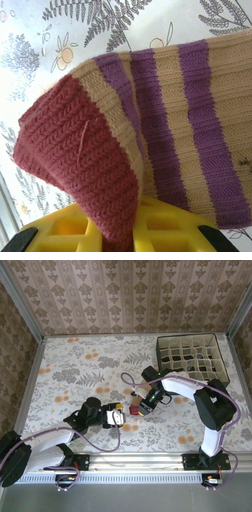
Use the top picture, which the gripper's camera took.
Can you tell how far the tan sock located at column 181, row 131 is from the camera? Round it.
8 cm
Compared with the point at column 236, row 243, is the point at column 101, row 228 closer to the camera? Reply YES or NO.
YES
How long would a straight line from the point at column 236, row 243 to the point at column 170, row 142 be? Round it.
8 cm
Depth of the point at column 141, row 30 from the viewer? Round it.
12 cm
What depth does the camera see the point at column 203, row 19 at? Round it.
10 cm
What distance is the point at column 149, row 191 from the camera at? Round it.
8 cm
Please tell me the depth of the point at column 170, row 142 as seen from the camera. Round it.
8 cm
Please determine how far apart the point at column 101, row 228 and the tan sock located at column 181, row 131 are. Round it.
5 cm
